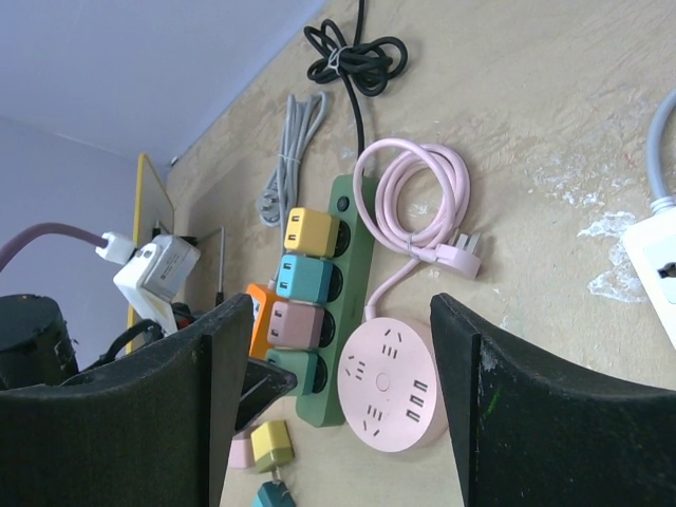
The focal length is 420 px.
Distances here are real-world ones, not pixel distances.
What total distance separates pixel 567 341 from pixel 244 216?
471 mm

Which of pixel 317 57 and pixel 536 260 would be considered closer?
pixel 536 260

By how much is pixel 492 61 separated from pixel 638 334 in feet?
0.80

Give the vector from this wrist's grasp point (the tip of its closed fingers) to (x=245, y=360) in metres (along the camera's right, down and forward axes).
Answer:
(-0.033, 0.019, -0.009)

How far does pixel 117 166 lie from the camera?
2.874ft

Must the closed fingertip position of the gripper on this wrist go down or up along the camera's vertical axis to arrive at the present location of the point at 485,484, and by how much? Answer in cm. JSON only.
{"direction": "down", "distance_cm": 3.6}

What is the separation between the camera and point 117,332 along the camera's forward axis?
30.41 inches

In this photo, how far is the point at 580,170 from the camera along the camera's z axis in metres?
0.28

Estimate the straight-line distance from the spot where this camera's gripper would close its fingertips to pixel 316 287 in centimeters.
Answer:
24.6

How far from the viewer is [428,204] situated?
376 millimetres

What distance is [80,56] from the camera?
2.123ft

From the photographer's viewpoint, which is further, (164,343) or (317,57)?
(317,57)

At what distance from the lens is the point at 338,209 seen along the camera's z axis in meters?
0.42

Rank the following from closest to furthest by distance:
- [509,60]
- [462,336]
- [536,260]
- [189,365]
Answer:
[189,365] < [462,336] < [536,260] < [509,60]

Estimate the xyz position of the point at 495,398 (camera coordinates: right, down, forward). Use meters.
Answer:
(0.032, 0.029, 0.087)

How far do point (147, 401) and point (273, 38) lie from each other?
0.68 meters

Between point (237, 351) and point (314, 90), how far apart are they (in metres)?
0.48

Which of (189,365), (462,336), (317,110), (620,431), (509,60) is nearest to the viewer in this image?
(620,431)

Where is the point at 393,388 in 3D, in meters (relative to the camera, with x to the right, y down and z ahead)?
(0.039, 0.105, 0.336)

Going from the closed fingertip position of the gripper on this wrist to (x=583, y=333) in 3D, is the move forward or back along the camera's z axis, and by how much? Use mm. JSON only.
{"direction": "forward", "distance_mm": 118}

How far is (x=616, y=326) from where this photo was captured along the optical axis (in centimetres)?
25.5

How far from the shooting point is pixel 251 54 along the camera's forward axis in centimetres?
66.7

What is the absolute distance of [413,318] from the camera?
0.37 m

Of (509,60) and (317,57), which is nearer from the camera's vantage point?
(509,60)

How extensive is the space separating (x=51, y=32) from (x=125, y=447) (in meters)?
0.76

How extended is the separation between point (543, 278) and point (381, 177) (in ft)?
0.57

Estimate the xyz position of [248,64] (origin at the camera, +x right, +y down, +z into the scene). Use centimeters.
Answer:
(-16.0, -32.2, 68.4)
